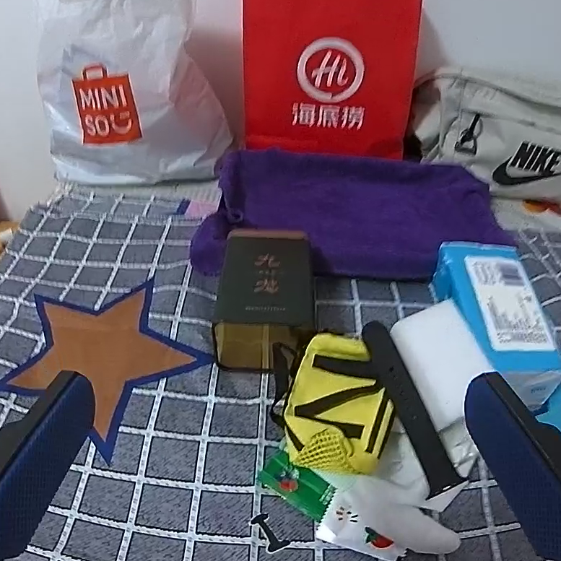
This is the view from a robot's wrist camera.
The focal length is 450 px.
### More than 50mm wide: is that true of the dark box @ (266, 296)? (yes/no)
yes

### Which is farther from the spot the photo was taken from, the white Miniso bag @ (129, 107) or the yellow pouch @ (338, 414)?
the white Miniso bag

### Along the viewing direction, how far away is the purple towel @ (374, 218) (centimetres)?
54.5cm

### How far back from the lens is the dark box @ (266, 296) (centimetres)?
35.0cm

